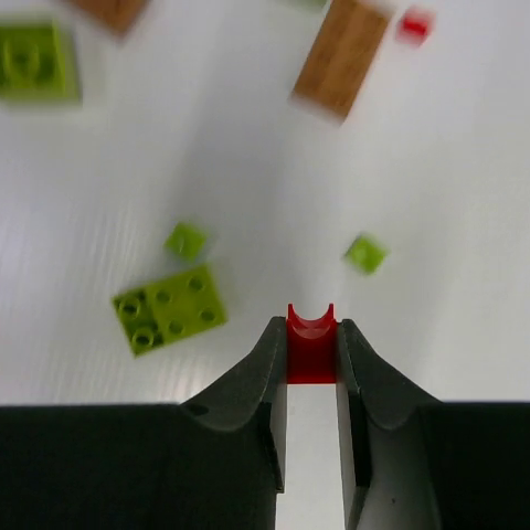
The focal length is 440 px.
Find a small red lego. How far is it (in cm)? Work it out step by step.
Location: (416, 24)
Endpoints: (401, 20), (431, 30)
Span in the image = sqrt((431 - 401)^2 + (30 - 20)^2) = 32 px
Physical span: about 1.8 cm
Distance = focal length * physical span / span in the image = 440 * 1.8 / 32 = 24.8 cm
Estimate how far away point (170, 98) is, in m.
0.22
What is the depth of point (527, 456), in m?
0.03
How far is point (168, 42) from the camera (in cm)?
21.5
